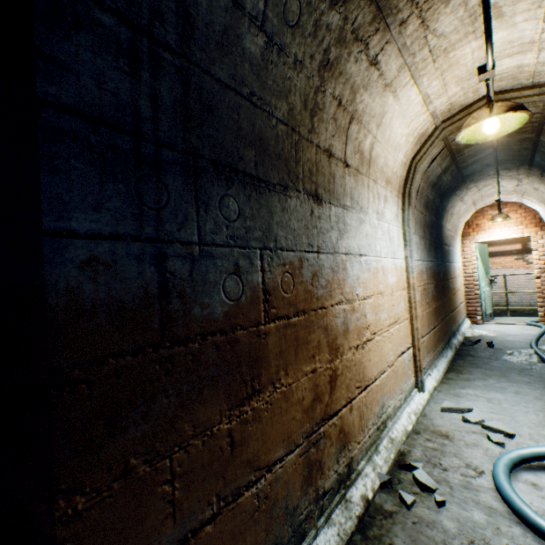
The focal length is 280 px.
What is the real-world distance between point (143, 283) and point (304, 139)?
4.13ft

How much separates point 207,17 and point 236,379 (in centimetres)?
139

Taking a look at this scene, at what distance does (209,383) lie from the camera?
101 cm

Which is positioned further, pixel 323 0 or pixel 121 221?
pixel 323 0

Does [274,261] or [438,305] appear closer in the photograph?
[274,261]

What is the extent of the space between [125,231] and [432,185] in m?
4.41

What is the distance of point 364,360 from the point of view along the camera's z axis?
2108mm

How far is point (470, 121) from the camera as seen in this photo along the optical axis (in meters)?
2.22

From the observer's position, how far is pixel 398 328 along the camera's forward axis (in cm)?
281

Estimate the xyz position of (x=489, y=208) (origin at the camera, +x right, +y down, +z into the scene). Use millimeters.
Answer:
(5469, -1614, 7149)

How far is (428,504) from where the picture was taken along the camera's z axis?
1740mm

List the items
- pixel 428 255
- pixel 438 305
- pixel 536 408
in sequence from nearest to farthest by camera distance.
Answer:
pixel 536 408 < pixel 428 255 < pixel 438 305

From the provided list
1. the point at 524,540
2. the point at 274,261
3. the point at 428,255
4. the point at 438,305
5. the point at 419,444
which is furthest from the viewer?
the point at 438,305

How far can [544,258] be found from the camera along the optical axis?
6536 mm

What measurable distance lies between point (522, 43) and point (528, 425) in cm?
312

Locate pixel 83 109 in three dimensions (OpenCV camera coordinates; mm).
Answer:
(-514, -442, 765)

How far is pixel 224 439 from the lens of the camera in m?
1.04

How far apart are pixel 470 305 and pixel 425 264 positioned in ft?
15.2

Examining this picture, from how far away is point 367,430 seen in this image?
6.72ft

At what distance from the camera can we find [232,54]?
118 cm

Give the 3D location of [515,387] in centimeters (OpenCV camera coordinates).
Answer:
(288, 137, 335)

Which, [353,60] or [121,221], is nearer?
[121,221]

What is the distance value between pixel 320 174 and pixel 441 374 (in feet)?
11.7
